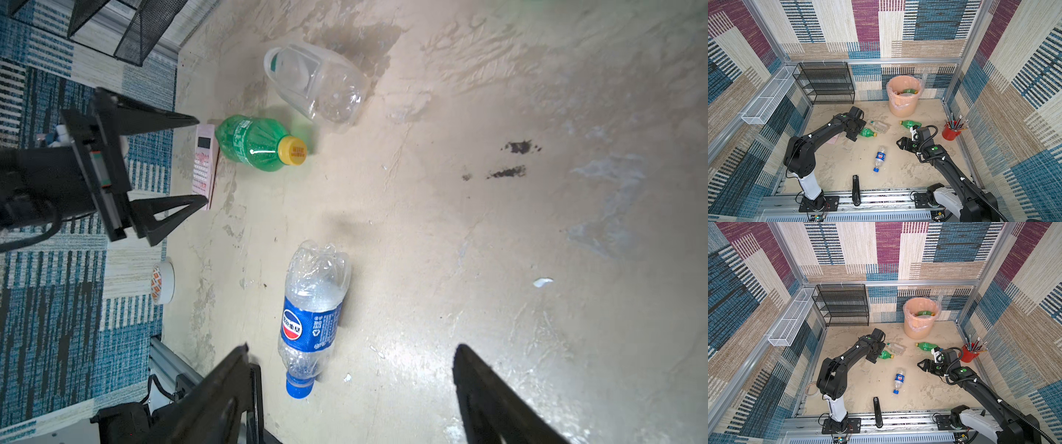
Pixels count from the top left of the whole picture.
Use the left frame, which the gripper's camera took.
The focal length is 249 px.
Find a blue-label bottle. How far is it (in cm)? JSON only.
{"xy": [312, 311], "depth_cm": 22.2}
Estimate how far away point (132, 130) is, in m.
0.22
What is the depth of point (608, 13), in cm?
15.3
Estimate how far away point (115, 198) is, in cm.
23.1
